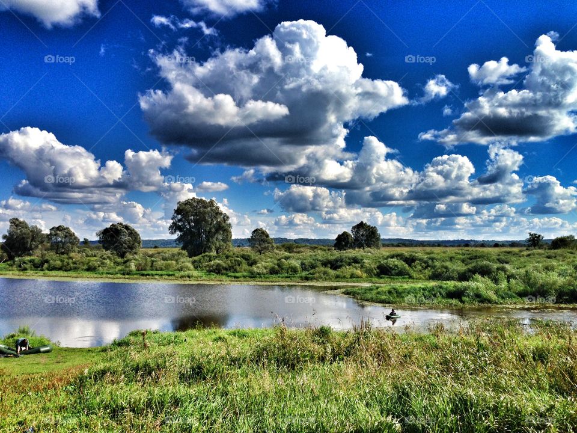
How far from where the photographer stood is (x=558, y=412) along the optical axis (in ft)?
19.5

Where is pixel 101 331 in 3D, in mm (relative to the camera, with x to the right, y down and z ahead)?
(-9655, 5936, 20359)

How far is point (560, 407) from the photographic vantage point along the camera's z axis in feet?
19.7

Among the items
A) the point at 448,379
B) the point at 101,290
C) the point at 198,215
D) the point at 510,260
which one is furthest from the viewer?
the point at 198,215

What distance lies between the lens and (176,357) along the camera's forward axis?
10.3 meters

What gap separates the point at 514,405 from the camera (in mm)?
6152

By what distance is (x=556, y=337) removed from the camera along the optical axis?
11359mm

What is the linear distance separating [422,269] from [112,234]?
5966 cm

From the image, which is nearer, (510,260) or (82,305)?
(82,305)

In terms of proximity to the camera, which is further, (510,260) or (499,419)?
(510,260)

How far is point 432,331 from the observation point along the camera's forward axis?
14.9 metres

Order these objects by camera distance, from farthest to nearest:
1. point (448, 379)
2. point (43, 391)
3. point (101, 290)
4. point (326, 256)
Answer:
1. point (326, 256)
2. point (101, 290)
3. point (43, 391)
4. point (448, 379)

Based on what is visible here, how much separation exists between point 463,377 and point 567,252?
57.0 m

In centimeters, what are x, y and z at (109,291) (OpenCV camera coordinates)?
(-1717, 724, 3791)

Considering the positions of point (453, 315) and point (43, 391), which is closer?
point (43, 391)

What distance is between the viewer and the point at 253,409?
695 centimetres

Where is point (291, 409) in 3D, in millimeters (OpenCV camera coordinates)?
(56, 3267, 6676)

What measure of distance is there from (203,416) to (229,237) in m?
69.9

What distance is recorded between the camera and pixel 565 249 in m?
56.8

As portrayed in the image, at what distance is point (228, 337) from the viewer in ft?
55.0

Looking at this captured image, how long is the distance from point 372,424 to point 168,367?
5.48 m

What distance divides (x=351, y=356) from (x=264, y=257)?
5270 cm

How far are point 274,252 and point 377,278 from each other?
30.7 m
